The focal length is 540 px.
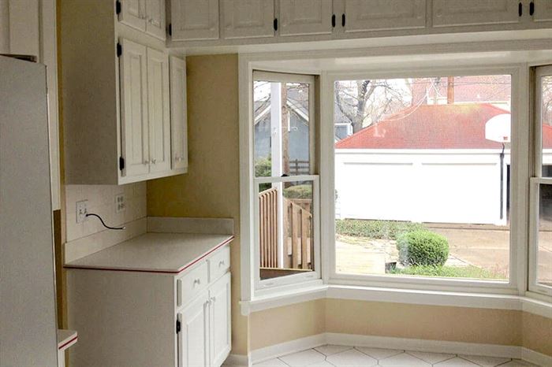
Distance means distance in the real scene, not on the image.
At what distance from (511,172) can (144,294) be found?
255 centimetres

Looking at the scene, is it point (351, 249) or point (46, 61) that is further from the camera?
point (351, 249)

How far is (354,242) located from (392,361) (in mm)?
873

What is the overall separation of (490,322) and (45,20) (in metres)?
3.25

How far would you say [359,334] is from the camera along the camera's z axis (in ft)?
12.6

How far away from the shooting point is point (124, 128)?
8.89 feet

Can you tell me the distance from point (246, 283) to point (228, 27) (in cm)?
163

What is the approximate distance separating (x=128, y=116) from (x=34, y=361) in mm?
1654

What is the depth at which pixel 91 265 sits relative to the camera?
2.67m

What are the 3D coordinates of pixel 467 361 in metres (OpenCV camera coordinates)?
(1.27, 1.18, 3.57)

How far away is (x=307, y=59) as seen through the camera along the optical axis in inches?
136

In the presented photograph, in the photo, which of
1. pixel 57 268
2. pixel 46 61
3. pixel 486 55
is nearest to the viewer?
pixel 46 61

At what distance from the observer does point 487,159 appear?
12.3 ft

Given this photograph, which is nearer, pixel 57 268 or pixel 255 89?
pixel 57 268

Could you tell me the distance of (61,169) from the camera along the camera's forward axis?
2721 millimetres

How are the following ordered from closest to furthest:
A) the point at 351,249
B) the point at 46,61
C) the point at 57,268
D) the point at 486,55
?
the point at 46,61 → the point at 57,268 → the point at 486,55 → the point at 351,249

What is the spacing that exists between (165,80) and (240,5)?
2.04 feet

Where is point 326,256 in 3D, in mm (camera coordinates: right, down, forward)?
(372, 534, 3943)

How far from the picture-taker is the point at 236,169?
355cm

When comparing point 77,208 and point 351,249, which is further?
point 351,249

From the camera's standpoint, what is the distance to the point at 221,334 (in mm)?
3295

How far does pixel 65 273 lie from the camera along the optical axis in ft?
8.73

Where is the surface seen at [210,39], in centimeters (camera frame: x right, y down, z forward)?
(-39, -86, 321)
